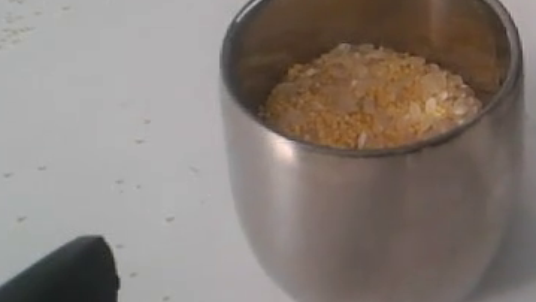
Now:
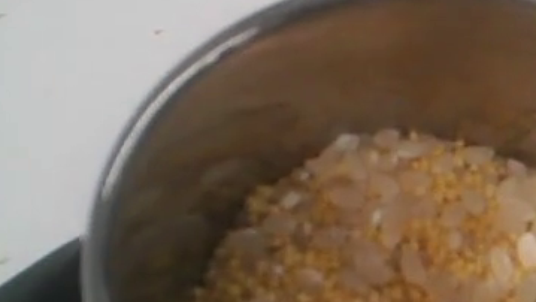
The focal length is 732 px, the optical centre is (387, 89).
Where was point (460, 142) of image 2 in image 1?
[407, 54]
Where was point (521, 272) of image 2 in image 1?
[424, 115]
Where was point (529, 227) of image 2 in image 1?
[433, 95]
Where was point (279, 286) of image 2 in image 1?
[301, 108]
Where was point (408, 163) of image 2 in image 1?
[376, 61]
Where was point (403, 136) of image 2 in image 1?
[375, 48]
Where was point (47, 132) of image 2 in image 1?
[173, 54]
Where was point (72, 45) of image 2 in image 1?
[190, 2]
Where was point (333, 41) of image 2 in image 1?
out of view
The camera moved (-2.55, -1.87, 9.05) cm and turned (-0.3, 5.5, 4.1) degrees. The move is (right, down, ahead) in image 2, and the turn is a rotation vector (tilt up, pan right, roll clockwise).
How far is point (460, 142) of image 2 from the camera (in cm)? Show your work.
Same point in image 1: (407, 54)
Lens distortion: small
Corrected for the turn = (407, 54) rotated by (0.3, -5.5, -4.1) degrees = (334, 51)
Parallax in x = 334 - 460 = -126 px
Pixels from centre = 334 - 387 = -53 px
Depth = (focal length × move right - pixels from centre × move ahead) / parallax = (732 × (-2.55) - (-53) × 9.05) / (-126) = (-1866.6 - (-479.65)) / (-126) = -1386.95 / (-126) = 11.0 cm
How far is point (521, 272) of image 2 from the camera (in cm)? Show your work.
Same point in image 1: (424, 115)
Lens distortion: small
Corrected for the turn = (424, 115) rotated by (0.3, -5.5, -4.1) degrees = (355, 111)
Parallax in x = 355 - 521 = -166 px
Pixels from centre = 355 - 387 = -32 px
Depth = (focal length × move right - pixels from centre × move ahead) / parallax = (732 × (-2.55) - (-32) × 9.05) / (-166) = (-1866.6 - (-289.6)) / (-166) = -1577 / (-166) = 9.5 cm
